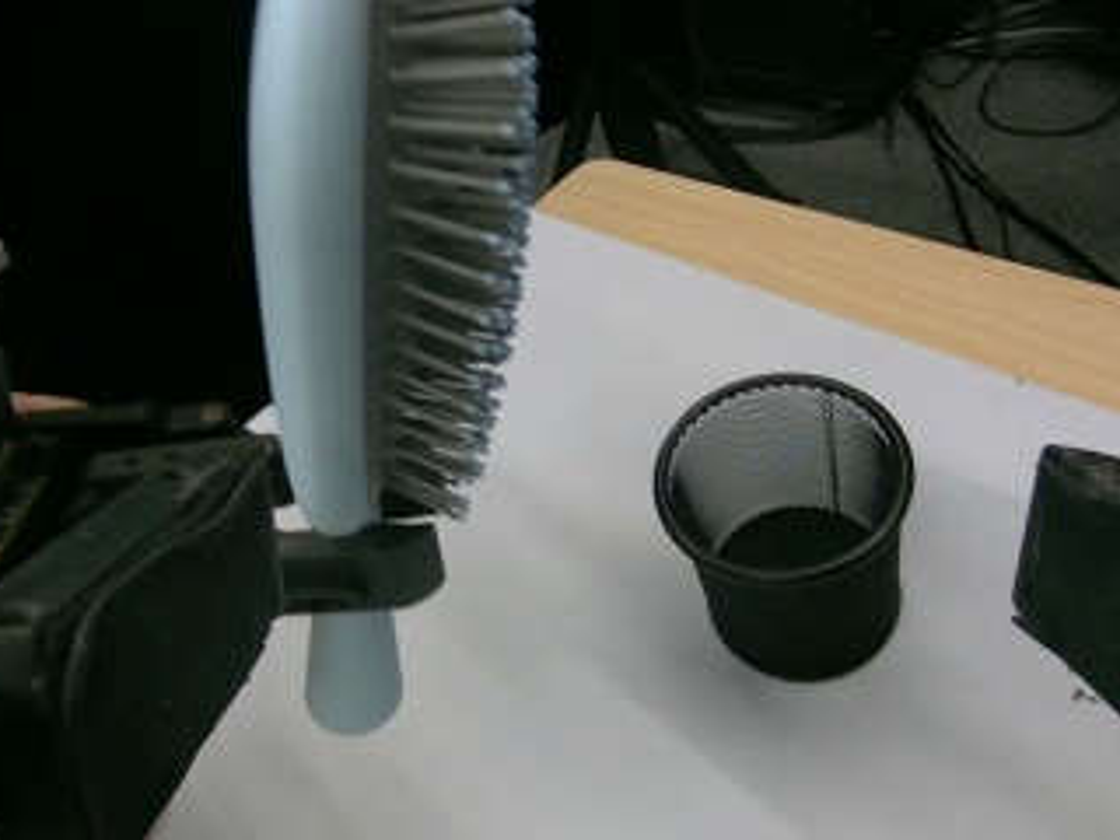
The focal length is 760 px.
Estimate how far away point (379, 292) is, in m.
0.124
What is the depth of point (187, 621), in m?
0.067
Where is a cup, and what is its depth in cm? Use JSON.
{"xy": [785, 453], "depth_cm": 32.8}
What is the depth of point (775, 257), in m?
0.515
